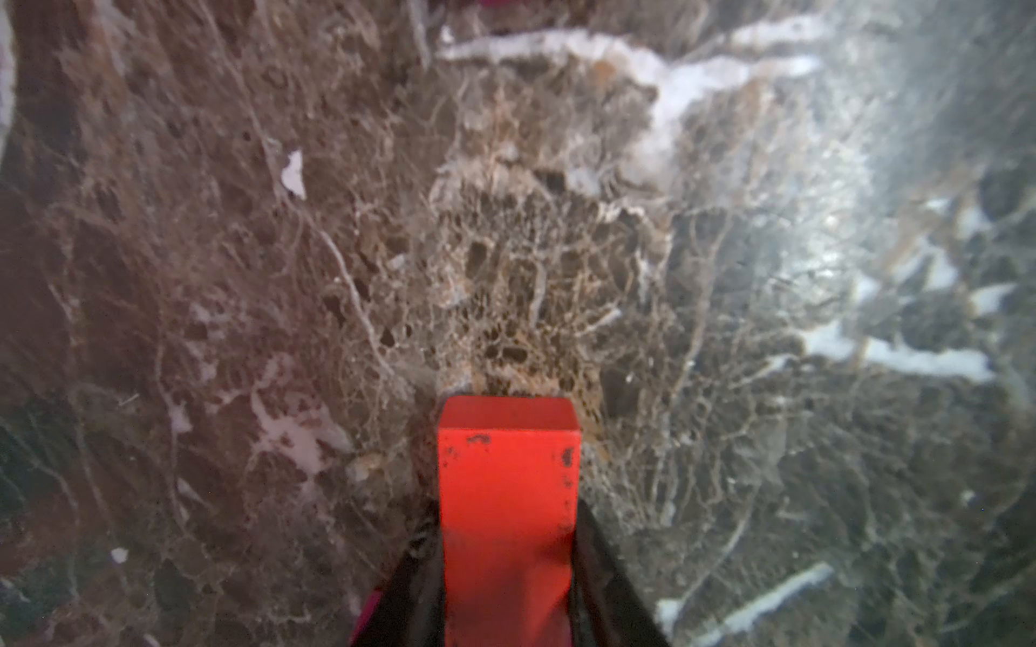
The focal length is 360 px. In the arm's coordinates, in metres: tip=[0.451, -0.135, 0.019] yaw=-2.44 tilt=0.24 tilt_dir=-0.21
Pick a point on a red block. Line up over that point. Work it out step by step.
Red block: at (508, 470)
Spot straight below the gripper: (509, 518)
Error right in the image ≈ 0.002 m
Error up in the image ≈ 0.024 m
Image right, in the arm's axes = (cos(yaw), sin(yaw)) = (cos(-2.44), sin(-2.44)) = (-0.764, -0.645)
Image up, in the arm's axes = (-sin(yaw), cos(yaw)) = (0.645, -0.764)
Move = error right · image right + error up · image up = 0.002 · (-0.764, -0.645) + 0.024 · (0.645, -0.764) = (0.014, -0.020) m
New position = tip + move = (0.451, -0.135) + (0.014, -0.020) = (0.465, -0.155) m
Distance to move = √(0.014² + (-0.020)²) = 0.024 m
Lined up before the move (within 0.02 m)? 0.024 ≥ 0.02, so no
